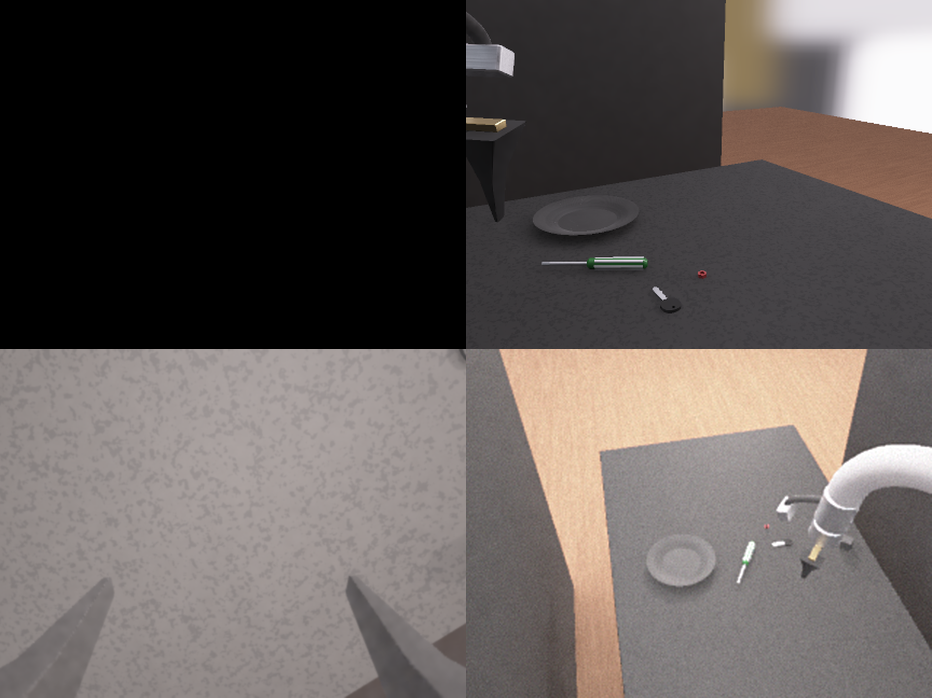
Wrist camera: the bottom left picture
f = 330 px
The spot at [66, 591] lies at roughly 275mm from the camera.
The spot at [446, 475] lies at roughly 244mm from the camera.
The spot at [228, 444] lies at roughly 237mm from the camera.
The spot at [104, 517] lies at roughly 254mm from the camera.
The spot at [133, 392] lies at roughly 226mm from the camera.
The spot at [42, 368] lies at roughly 221mm from the camera.
